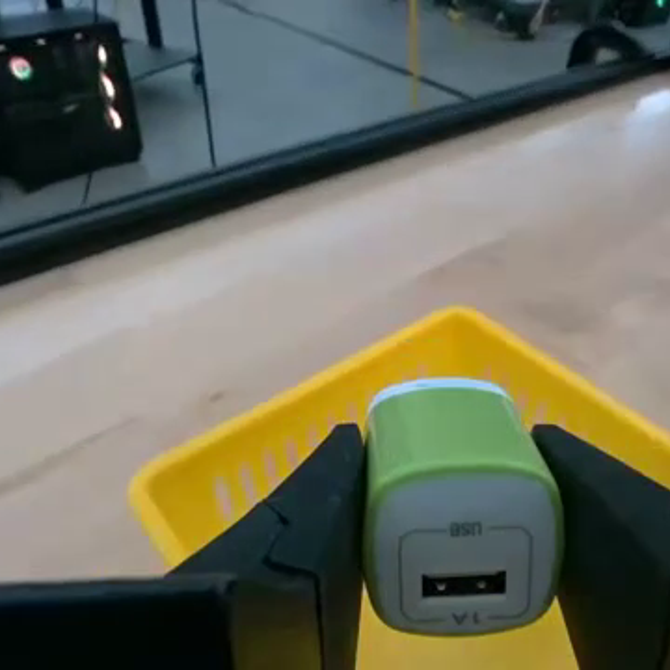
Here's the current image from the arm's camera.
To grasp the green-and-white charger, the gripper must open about 1.1 inches.
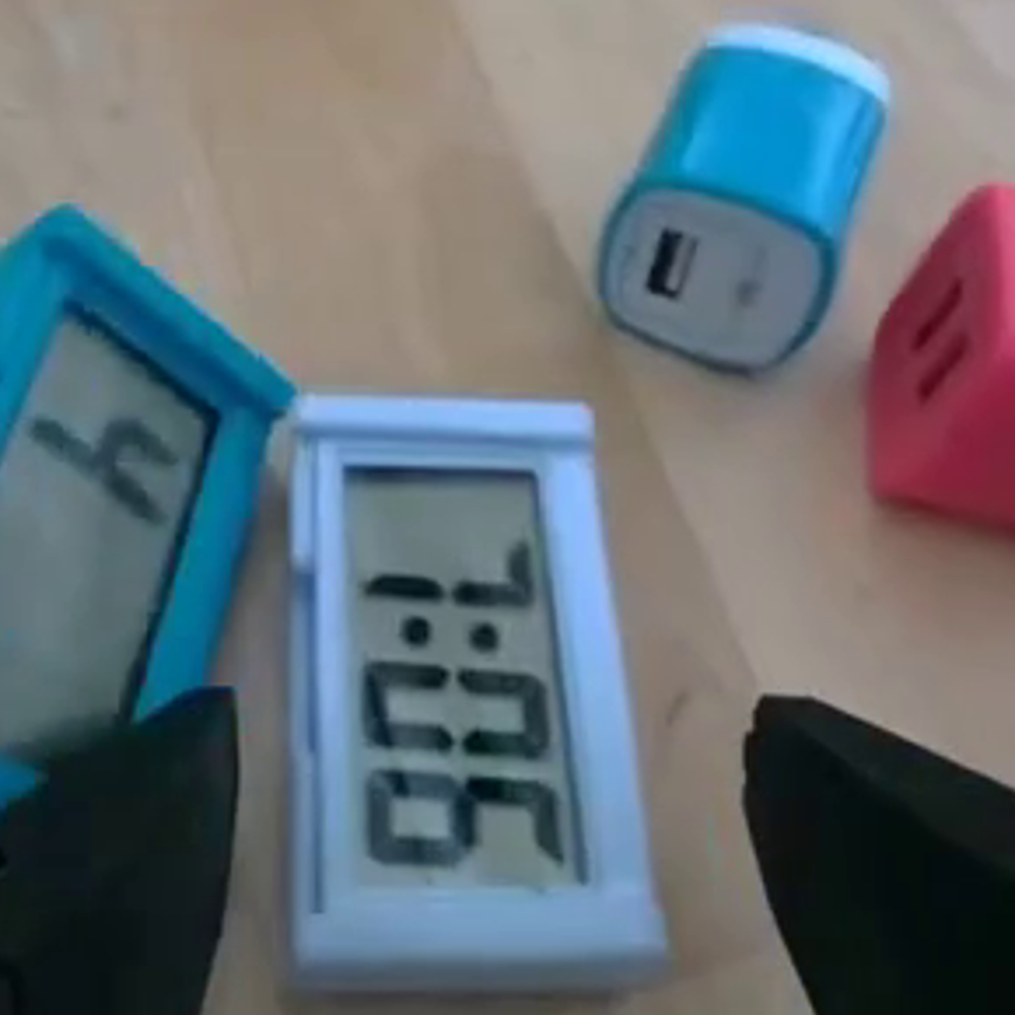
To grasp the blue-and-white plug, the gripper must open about 1.0 inches.
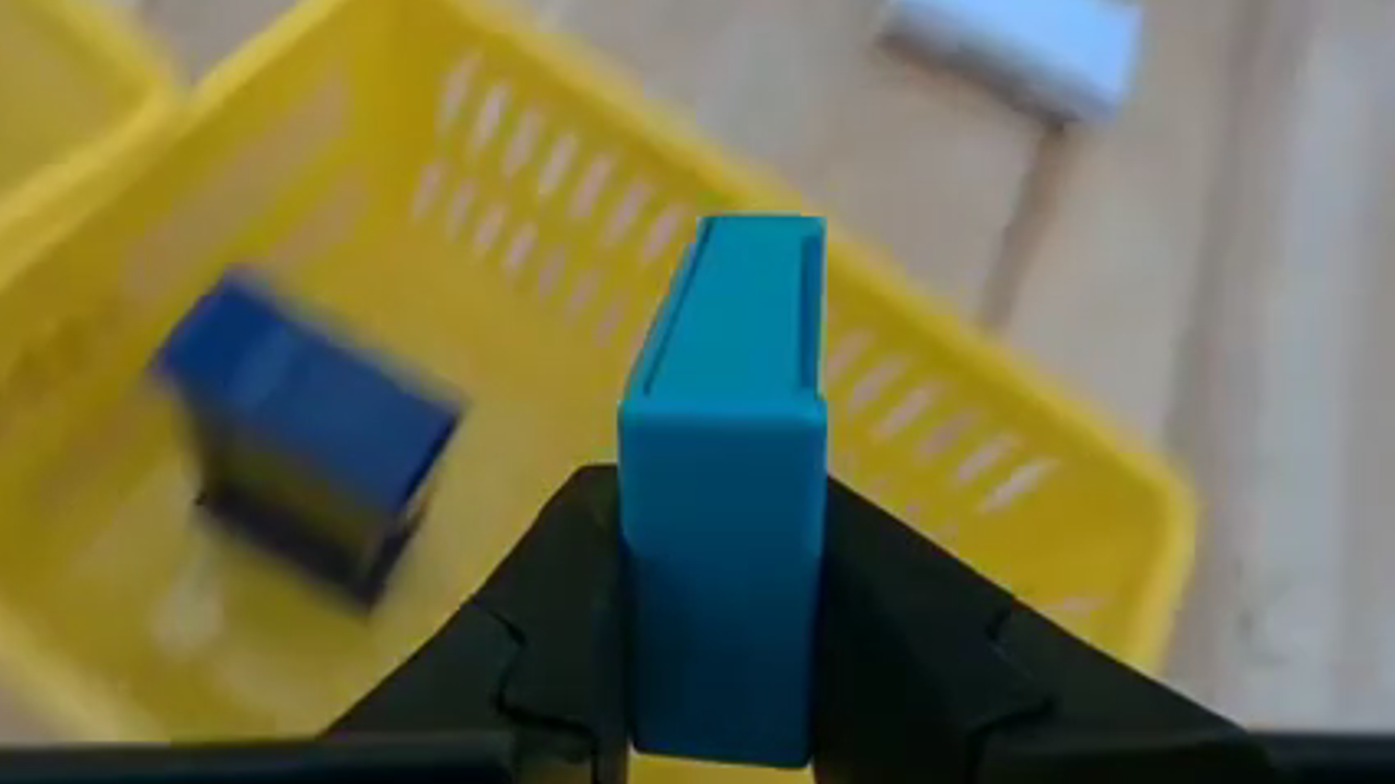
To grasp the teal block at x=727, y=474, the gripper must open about 0.6 inches.
